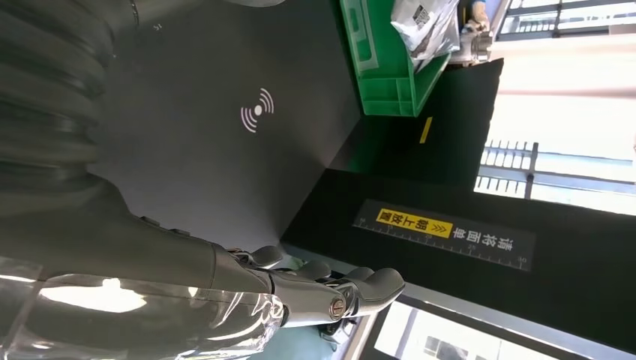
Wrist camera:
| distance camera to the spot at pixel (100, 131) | 228 mm |
